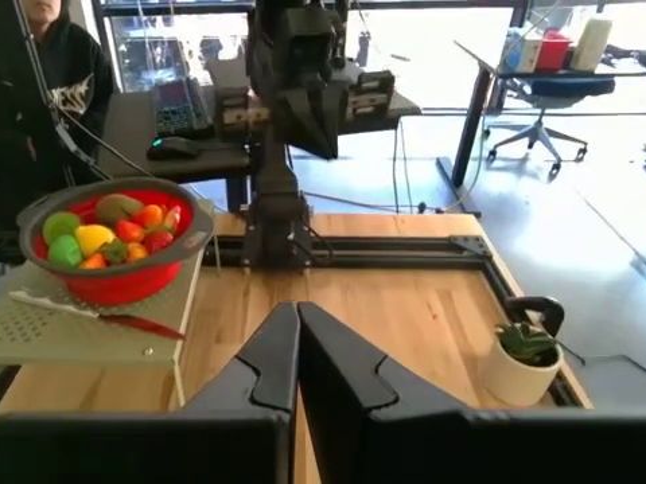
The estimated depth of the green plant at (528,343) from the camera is 53.2 cm.
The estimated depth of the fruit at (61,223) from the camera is 49.6 cm.
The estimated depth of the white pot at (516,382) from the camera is 53.1 cm.
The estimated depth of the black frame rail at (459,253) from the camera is 79.3 cm.
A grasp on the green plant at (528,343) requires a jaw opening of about 4.5 cm.
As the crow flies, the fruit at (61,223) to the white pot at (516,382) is 57.7 cm.
